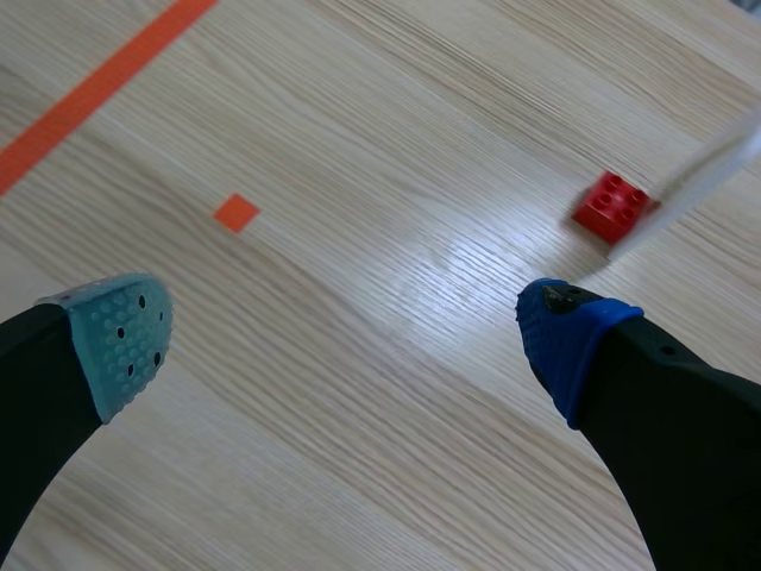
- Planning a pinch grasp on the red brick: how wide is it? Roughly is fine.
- Approx. 4 cm.
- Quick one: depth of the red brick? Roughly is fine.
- Approx. 30 cm.
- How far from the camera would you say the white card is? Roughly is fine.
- Approx. 23 cm.
